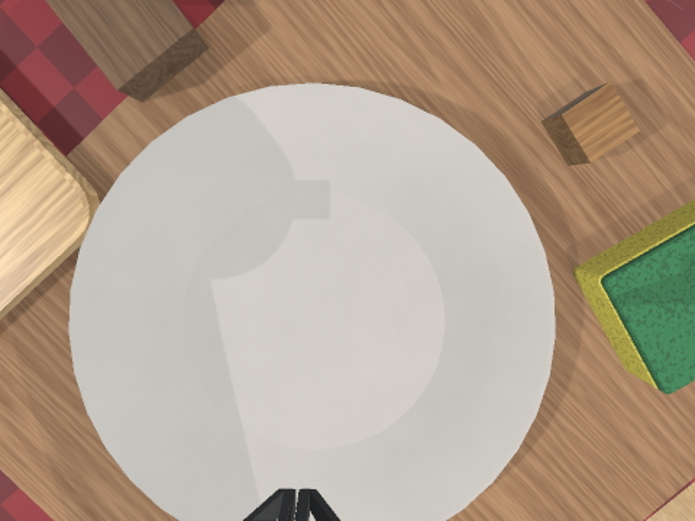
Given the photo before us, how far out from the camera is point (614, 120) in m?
0.271

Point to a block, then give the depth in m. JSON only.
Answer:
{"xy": [590, 125], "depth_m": 0.271}

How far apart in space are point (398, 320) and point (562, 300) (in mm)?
86

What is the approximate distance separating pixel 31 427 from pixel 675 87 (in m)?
0.375

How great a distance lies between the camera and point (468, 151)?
27.4 centimetres

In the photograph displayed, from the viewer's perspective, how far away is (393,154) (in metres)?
0.282

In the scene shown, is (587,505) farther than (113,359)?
Yes

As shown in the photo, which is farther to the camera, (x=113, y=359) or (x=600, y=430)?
(x=600, y=430)

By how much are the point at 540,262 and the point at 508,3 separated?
0.128 meters

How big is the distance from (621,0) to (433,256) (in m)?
0.156

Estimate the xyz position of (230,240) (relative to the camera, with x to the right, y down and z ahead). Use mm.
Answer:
(-59, -10, 294)

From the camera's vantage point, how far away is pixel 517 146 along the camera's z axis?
29.7 centimetres

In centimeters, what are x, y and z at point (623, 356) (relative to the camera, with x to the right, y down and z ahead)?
(14.1, 4.9, 30.1)

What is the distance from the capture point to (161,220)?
0.929ft

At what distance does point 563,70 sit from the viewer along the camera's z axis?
0.293 m

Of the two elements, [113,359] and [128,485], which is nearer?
[113,359]

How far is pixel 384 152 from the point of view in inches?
11.10

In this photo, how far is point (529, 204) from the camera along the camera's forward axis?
301 mm

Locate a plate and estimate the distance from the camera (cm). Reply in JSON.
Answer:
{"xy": [312, 310], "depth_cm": 29.9}
